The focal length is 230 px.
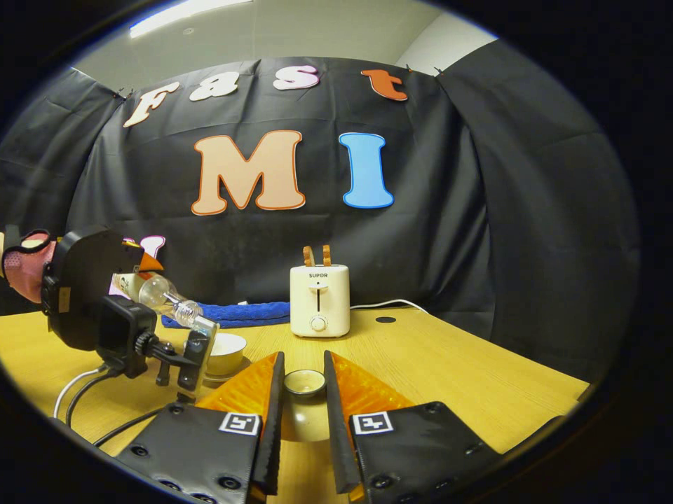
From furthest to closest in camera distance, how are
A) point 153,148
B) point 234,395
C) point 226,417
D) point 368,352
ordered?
point 153,148 > point 368,352 > point 234,395 > point 226,417

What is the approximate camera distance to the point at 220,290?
703 mm

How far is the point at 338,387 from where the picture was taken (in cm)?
9.5

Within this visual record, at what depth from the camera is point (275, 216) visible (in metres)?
0.690

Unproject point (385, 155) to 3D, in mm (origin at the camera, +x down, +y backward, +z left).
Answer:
(-386, -723, -182)

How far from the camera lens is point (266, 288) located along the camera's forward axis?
710 mm

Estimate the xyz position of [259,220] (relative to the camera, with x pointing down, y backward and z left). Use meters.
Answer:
(-0.118, -0.684, 0.244)

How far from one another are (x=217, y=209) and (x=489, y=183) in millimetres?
927

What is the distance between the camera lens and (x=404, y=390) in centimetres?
21.8

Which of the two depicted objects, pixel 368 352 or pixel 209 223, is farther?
pixel 209 223

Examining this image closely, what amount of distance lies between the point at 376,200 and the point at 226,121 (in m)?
0.681

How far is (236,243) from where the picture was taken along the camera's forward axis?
683mm

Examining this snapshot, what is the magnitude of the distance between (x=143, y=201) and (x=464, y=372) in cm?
111.0

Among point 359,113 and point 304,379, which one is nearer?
point 304,379

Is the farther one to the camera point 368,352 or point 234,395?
point 368,352

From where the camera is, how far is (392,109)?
2.476 ft

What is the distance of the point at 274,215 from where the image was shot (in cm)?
69.0

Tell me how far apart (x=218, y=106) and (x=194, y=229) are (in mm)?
621

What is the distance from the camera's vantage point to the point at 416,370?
271 millimetres

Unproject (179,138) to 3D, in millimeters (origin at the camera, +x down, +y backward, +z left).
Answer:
(-541, -641, 620)

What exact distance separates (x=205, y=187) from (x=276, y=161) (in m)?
0.271

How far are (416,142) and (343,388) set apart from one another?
0.898 meters

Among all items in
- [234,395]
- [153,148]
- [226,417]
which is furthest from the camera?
[153,148]
